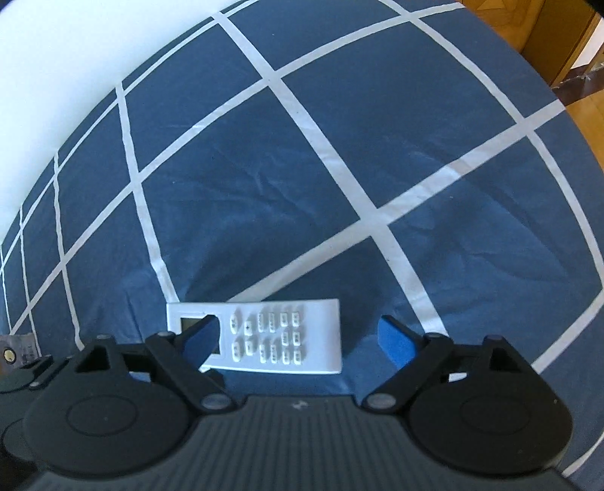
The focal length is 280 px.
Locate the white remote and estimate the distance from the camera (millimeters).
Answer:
(272, 335), 158 millimeters

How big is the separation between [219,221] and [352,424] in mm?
174

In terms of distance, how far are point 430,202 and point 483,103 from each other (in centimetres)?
10.3

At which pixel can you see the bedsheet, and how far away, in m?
(264, 211), 0.190 m

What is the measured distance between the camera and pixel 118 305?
0.708 feet

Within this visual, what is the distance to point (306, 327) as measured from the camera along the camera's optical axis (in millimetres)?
154

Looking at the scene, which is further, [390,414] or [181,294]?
[181,294]

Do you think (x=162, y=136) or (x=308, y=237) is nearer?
(x=308, y=237)

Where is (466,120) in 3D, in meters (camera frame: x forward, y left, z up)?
(0.162, -0.124, 0.097)

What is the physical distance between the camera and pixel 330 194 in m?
0.18

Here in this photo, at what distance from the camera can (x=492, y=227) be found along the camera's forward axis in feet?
0.50

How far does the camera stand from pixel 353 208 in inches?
6.90

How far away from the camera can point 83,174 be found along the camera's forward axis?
25.8 cm

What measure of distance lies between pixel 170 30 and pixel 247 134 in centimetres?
22.4

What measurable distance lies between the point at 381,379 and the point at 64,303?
34.2 centimetres

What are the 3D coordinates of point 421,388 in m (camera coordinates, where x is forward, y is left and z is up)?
(0.061, -0.032, -0.035)

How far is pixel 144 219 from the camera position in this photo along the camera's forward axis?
8.59 inches

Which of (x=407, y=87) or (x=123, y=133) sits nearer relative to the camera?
(x=407, y=87)

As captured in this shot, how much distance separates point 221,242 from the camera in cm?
19.5
